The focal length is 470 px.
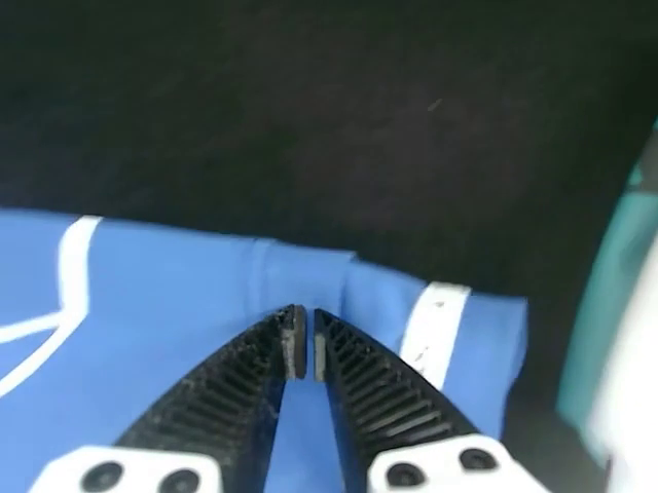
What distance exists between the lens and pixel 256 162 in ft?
0.472

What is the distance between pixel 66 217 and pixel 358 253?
0.089 m

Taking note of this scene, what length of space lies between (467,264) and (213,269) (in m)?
0.078

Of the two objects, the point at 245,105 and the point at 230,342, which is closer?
the point at 230,342

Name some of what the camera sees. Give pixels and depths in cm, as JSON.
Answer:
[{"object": "blue shirt", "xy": [174, 289], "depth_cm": 13.2}]

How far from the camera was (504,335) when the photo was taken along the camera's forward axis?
13.4 centimetres

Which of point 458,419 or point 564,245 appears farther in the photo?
point 564,245

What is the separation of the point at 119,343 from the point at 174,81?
0.079m

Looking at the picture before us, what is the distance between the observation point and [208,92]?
142 millimetres

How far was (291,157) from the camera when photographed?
0.473ft

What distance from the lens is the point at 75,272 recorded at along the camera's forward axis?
0.132 metres

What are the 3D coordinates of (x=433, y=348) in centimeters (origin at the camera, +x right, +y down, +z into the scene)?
(3.1, 3.1, 13.3)

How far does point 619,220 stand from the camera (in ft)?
0.475

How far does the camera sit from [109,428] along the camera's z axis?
5.43 inches

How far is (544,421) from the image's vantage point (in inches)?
6.04

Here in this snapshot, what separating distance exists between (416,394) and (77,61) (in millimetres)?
134

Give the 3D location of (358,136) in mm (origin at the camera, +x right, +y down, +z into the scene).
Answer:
(11, -32, 144)

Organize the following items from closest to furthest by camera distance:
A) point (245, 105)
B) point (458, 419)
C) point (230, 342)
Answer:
point (458, 419) → point (230, 342) → point (245, 105)
